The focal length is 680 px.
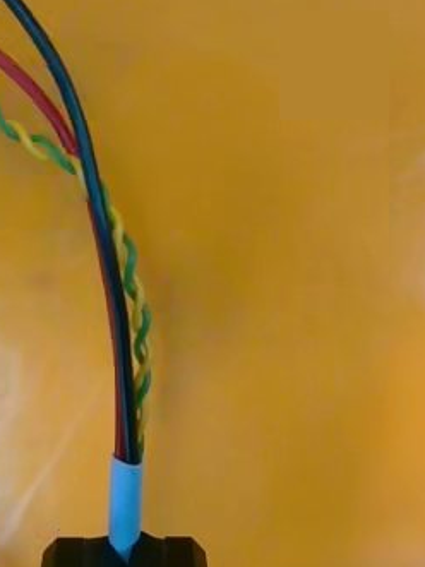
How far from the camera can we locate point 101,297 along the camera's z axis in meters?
0.128

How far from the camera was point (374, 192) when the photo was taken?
129 millimetres

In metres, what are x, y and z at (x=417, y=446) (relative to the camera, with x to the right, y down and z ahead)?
(0.044, 0.035, 0.157)

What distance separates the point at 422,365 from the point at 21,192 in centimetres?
8.9

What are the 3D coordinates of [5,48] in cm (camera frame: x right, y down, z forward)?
(-3.4, -3.9, 10.6)

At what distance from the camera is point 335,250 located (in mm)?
133

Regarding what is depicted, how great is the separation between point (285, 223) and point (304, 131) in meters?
0.018

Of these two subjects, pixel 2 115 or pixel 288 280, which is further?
pixel 288 280

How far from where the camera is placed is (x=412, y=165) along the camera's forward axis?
0.128 m

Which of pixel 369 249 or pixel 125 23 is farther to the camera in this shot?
pixel 369 249

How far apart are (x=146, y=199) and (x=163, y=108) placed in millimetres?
17

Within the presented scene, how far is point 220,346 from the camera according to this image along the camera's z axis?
0.450 feet

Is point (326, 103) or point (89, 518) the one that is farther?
point (89, 518)

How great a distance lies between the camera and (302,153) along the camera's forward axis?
0.123m

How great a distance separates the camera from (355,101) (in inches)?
4.78

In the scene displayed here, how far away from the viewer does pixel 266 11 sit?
112 mm

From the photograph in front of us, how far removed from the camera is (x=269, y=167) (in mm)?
123

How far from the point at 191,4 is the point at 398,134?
45mm

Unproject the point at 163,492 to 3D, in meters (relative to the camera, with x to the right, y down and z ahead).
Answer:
(-0.011, 0.045, 0.150)

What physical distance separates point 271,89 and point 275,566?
0.359 feet

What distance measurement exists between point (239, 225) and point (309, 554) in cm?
8.4
